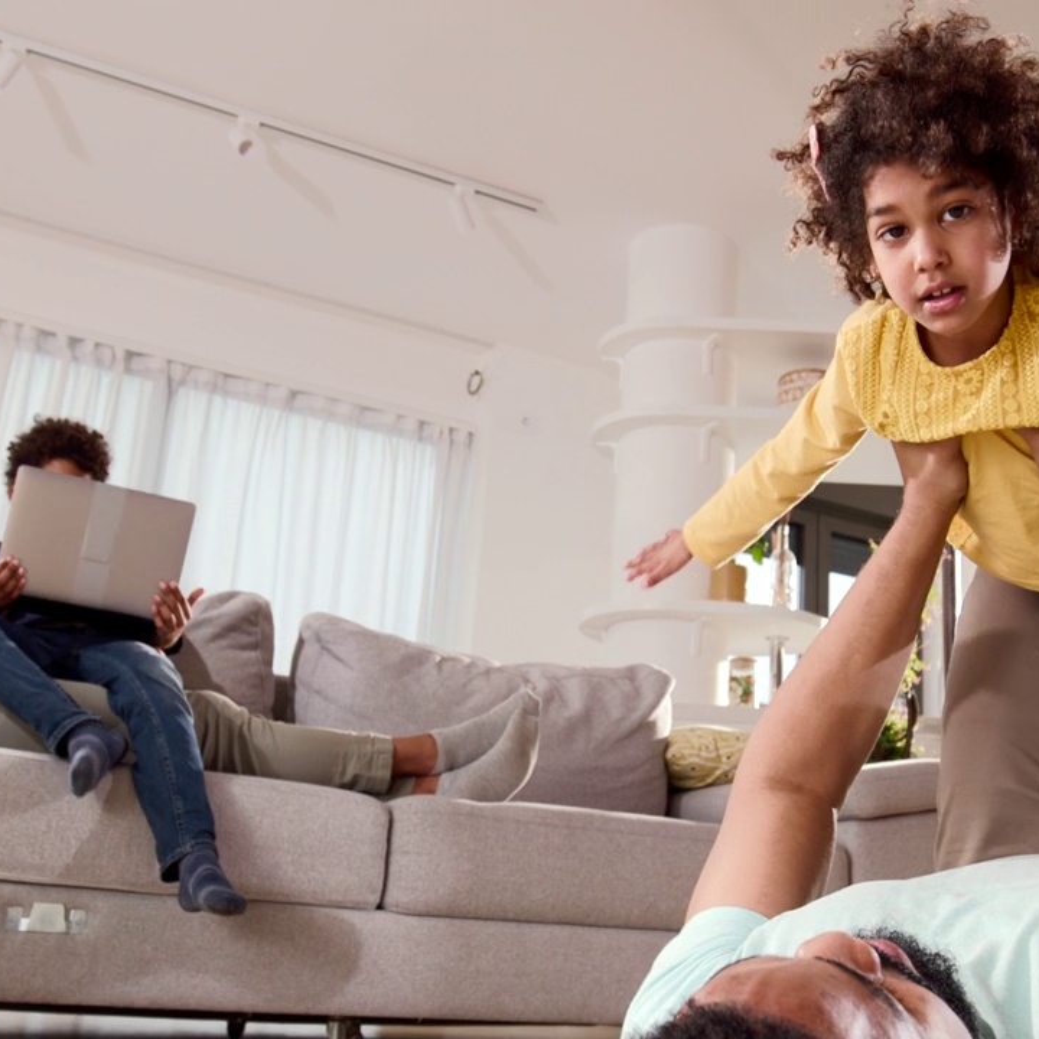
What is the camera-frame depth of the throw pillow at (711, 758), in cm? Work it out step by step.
Opposite edges: (663, 756), (742, 755)
Actual size across the view: about 18.1 cm
Apparent size = sqrt((742 - 663)^2 + (756 - 755)^2) = 79 px
Focal length: about 1270 px
Depth = focal length * actual size / apparent size = 1270 * 18.1 / 79 = 291.0 cm
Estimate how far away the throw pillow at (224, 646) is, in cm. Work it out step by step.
Opposite edges: (249, 592), (249, 712)
Actual size across the view: about 25.3 cm
Apparent size = 712 - 592 = 120 px
Depth = focal length * actual size / apparent size = 1270 * 25.3 / 120 = 267.8 cm
